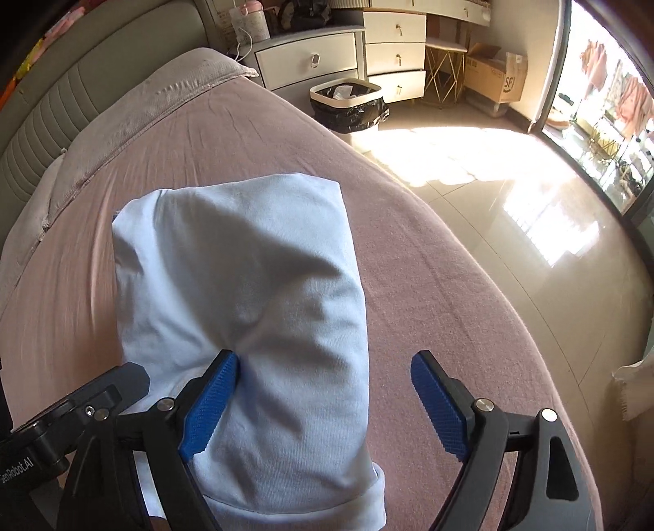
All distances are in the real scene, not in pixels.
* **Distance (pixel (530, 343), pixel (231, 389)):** 19.2 cm
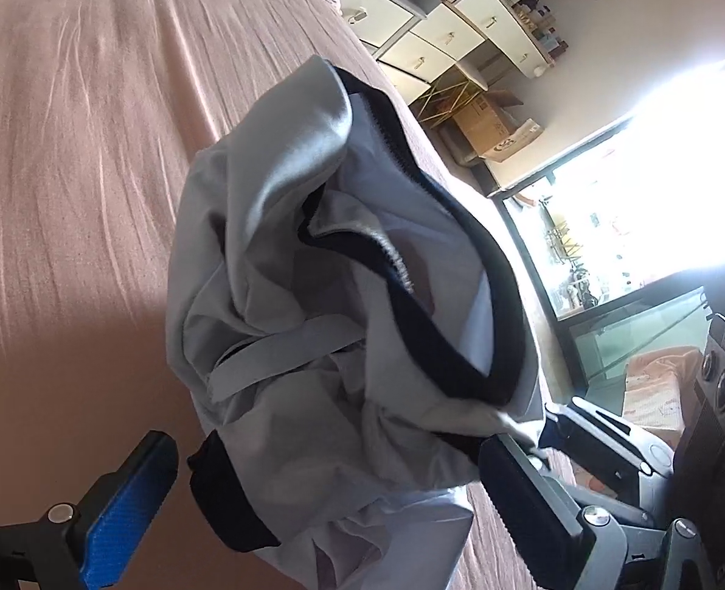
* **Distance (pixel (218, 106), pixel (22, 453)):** 30.3 cm
